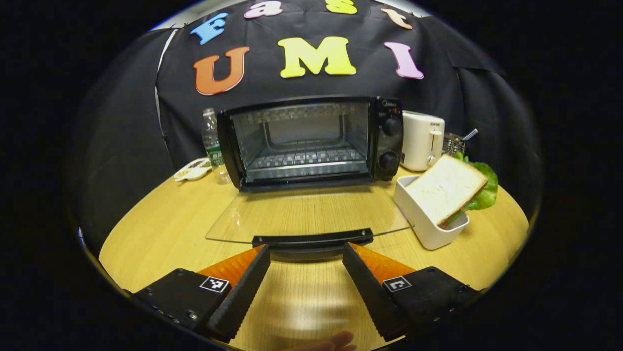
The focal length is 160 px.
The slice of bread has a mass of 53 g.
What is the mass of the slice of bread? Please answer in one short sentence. The slice of bread has a mass of 53 g.
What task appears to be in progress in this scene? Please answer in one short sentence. The gripper appears to be opening or closing the door of the toaster oven.
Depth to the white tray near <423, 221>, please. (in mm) Estimated at 162 mm.
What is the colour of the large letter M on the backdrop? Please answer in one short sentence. The large letter M is yellow.
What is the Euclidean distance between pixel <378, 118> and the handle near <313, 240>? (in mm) Roughly 234 mm.
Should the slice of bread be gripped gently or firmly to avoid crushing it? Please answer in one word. Gently
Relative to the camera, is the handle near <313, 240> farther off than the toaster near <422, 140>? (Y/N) N.
